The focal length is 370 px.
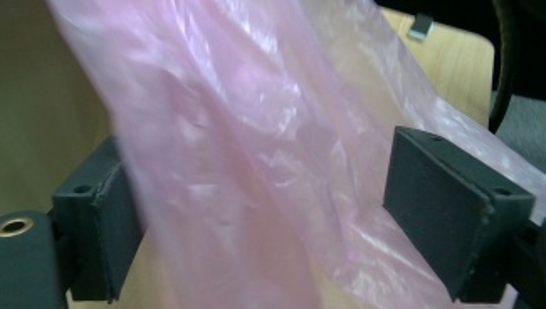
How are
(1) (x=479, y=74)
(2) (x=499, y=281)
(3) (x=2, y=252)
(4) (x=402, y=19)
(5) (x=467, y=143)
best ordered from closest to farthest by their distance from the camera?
(3) (x=2, y=252) < (2) (x=499, y=281) < (5) (x=467, y=143) < (1) (x=479, y=74) < (4) (x=402, y=19)

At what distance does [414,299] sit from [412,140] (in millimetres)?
192

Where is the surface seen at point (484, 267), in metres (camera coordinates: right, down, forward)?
(0.043, 0.023, 0.079)

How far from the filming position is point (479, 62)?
42.7 centimetres

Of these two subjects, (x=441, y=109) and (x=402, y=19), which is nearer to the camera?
(x=441, y=109)

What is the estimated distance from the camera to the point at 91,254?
7.2 centimetres

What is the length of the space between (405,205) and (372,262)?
17.1cm

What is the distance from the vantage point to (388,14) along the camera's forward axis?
47.2 cm

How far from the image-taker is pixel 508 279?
0.08 meters

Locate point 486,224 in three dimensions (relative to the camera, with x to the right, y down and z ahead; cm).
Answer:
(4.2, 1.4, 7.5)

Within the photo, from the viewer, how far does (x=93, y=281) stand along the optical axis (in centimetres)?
7.5

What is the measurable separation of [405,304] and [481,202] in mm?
204

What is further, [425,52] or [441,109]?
[425,52]

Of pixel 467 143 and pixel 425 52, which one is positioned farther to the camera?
pixel 425 52

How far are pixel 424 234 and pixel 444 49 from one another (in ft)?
1.32

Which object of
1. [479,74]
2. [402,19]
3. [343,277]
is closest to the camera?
[343,277]

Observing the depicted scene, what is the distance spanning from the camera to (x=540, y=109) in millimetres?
1357

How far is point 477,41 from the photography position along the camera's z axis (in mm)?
458

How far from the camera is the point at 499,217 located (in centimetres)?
7.5

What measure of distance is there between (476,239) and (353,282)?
7.45 inches

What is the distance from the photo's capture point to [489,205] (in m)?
0.07

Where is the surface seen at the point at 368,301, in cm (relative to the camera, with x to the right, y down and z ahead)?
(6.2, 9.7, 24.8)

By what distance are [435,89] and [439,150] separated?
0.32m
